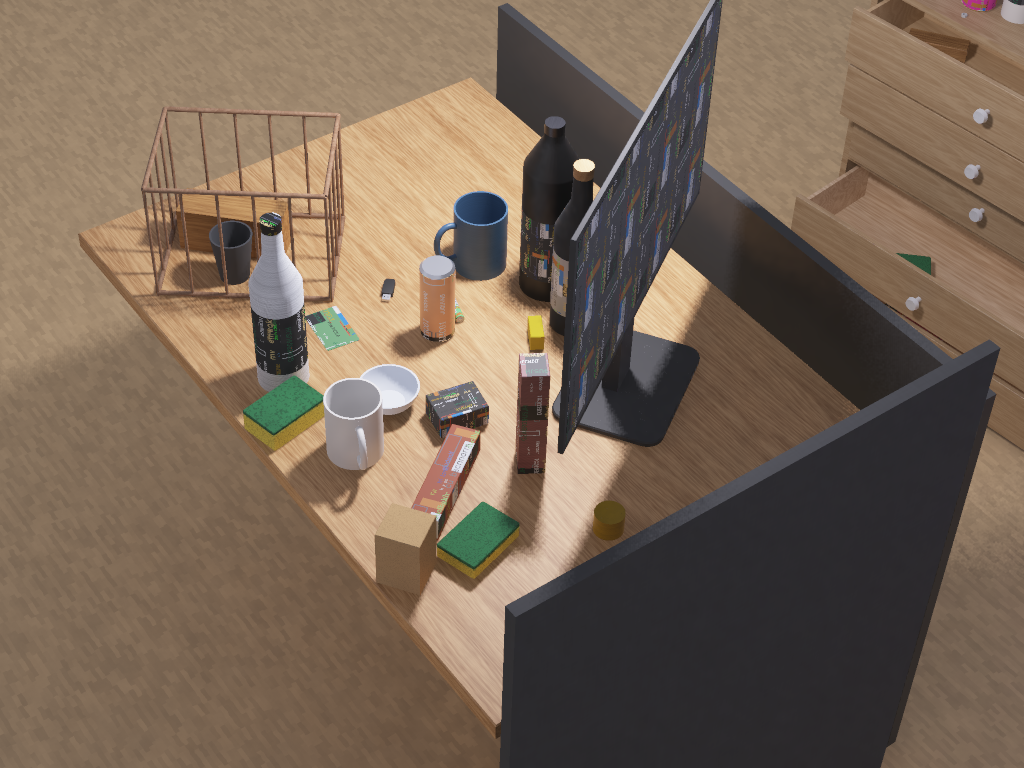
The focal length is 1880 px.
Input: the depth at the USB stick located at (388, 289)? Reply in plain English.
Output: The USB stick located at (388, 289) sits about 9.6 ft away.
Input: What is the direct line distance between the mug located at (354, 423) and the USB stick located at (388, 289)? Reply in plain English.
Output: I'd say 1.3 ft.
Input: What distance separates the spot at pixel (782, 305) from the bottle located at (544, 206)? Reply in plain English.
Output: Close to 1.4 ft.
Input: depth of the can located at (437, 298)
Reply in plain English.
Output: 9.1 ft from the camera.
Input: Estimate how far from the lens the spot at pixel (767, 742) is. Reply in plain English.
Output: Maybe 9.2 ft.
